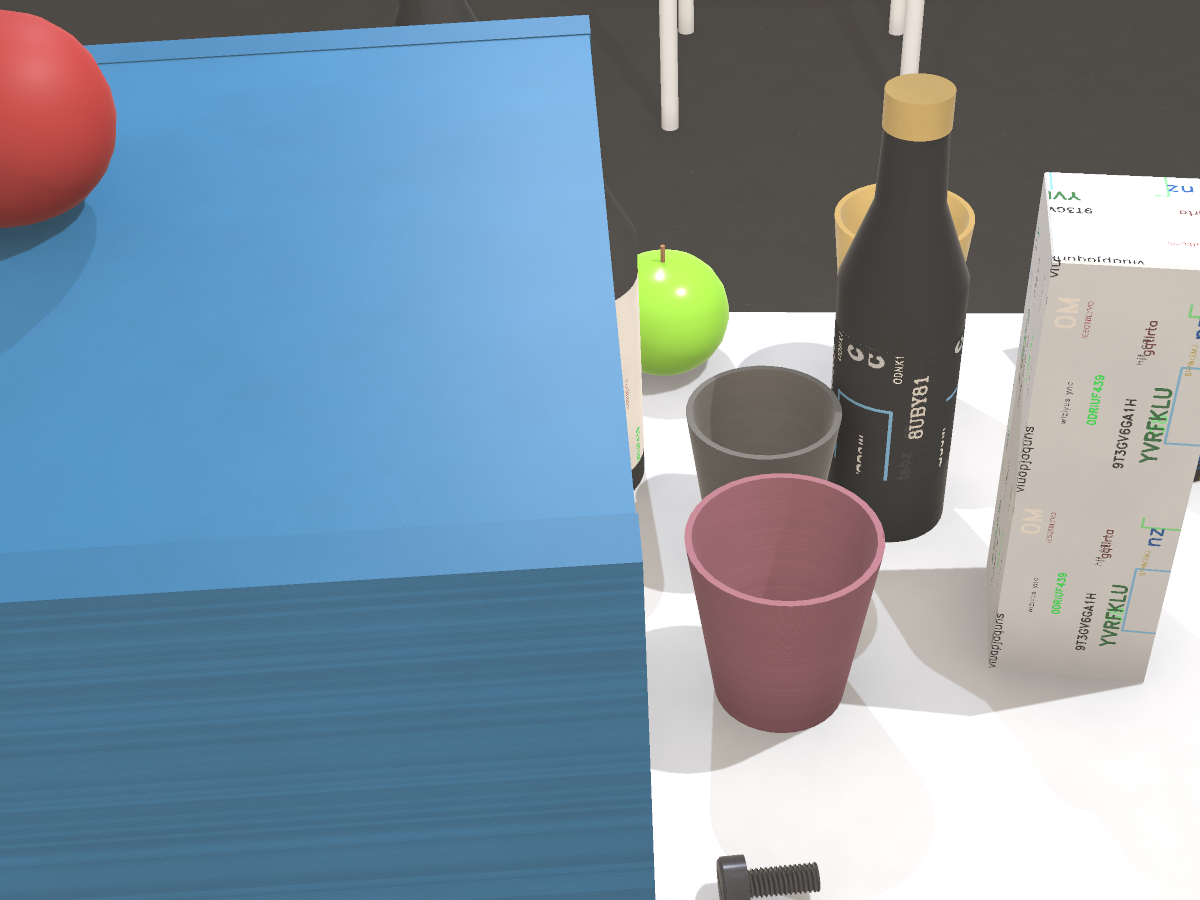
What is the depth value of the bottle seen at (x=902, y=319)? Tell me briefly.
70.4 cm.
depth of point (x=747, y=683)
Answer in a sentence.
It's about 67.2 cm away.
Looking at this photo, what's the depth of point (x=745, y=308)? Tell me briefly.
Maybe 215.4 cm.
